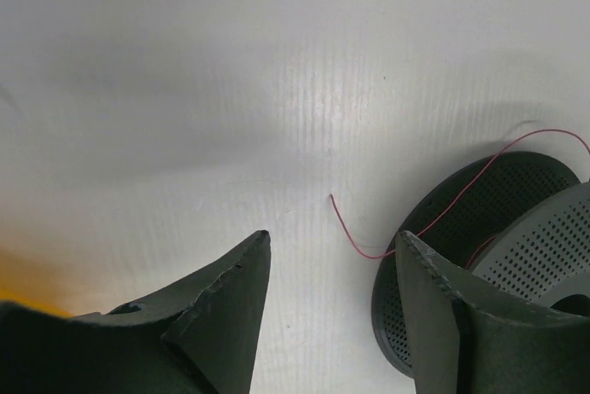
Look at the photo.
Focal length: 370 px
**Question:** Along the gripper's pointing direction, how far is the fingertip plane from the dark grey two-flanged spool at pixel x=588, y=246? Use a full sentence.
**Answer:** In the pointing direction, the distance still to close between the jaws and the dark grey two-flanged spool at pixel x=588, y=246 is 0.033 meters.

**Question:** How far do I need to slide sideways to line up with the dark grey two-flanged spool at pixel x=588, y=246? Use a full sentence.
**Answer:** The arm's lateral step to align the jaws with the dark grey two-flanged spool at pixel x=588, y=246 is 0.150 meters right.

